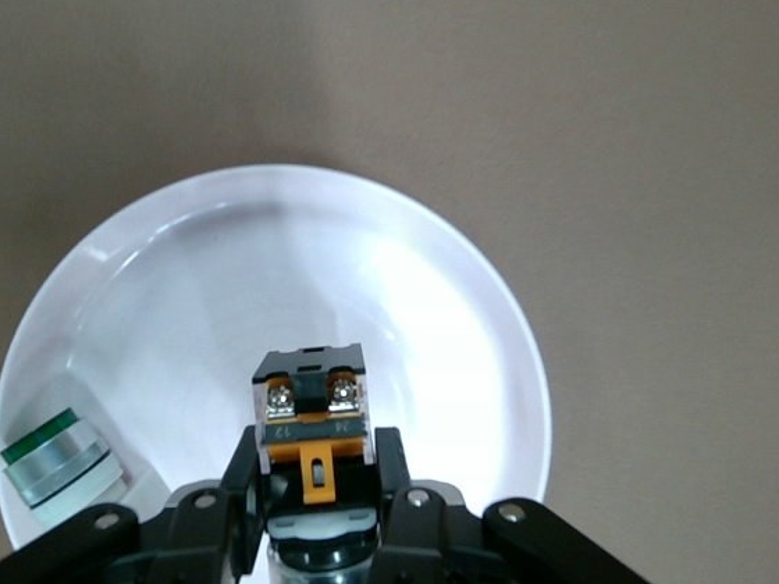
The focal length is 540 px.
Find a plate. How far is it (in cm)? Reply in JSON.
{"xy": [233, 264], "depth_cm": 18.4}
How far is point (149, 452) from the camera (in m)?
0.184
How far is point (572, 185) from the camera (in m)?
0.201
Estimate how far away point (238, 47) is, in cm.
19.1
